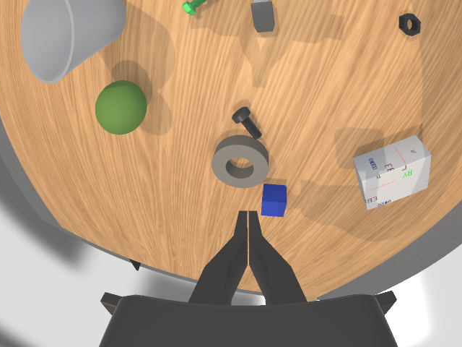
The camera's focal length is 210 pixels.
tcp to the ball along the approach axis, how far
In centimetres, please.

6.3

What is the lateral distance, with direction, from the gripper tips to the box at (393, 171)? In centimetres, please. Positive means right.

15.5

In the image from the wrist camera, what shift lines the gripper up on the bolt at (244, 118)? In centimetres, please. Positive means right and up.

[-0.4, 5.2]

